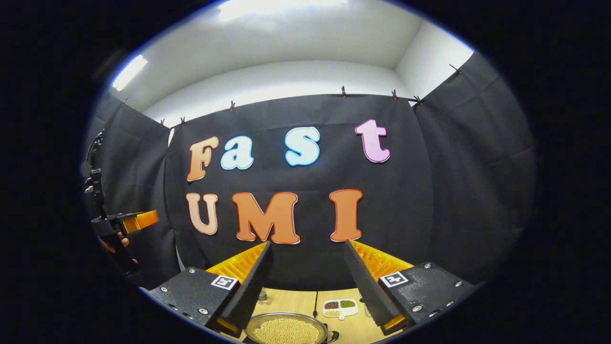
Give me the depth of the point at 382,102. (Unit: cm) Roughly is fine. Write numbers in words.
Eighty centimetres
Depth reading at the point at 233,232 in cm? Roughly is fine. Write numbers in words.
Sixty-nine centimetres
how far is it the point at 322,244 to the point at 385,203
(Unit: cm) Roughly is fine. Write numbers in words.
Thirty-nine centimetres
